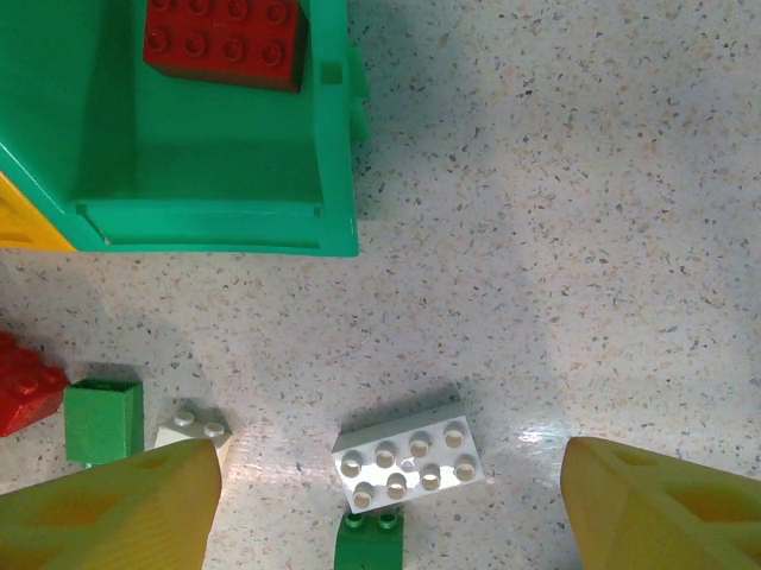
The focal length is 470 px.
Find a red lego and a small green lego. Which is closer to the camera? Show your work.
Red lego: pixel (222, 42), depth ~ 19.0 cm
Small green lego: pixel (369, 540), depth ~ 21.8 cm
Compare the depths: 19.0 < 21.8
Closer to the camera: red lego
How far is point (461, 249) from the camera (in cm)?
21.5
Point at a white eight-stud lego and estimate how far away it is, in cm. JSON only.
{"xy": [408, 461], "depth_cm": 20.8}
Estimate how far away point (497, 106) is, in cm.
20.7
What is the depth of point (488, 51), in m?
0.204
